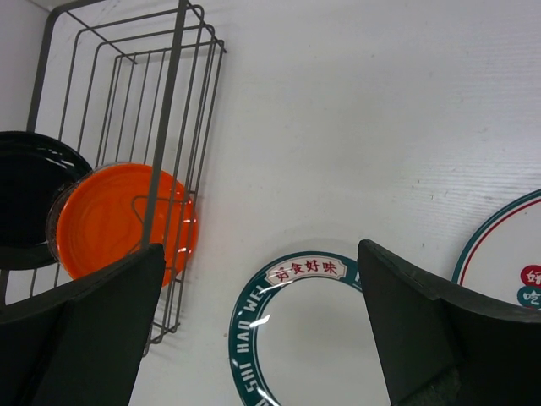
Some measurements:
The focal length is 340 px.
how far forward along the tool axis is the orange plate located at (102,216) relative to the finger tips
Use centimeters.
13.3

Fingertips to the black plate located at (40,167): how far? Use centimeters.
34.0

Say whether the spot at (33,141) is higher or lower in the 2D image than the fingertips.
higher

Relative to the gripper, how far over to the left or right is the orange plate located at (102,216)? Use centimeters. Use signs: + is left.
17.0

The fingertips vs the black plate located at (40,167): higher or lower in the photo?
lower

